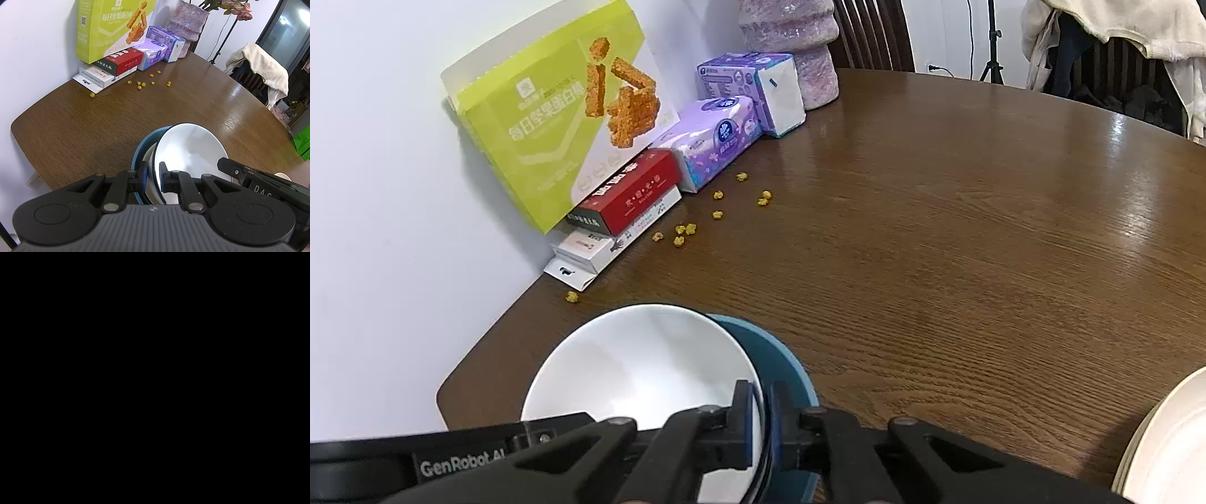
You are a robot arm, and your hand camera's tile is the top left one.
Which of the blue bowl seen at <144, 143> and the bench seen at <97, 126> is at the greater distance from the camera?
The bench, it's more distant.
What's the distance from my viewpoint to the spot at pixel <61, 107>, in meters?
Around 0.25 m.
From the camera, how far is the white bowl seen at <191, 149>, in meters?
I'd estimate 0.19 m.
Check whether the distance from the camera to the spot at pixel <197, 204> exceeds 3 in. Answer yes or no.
no
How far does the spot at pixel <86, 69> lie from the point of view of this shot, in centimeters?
31 cm from the camera.
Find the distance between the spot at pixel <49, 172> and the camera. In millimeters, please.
That's 179 mm.
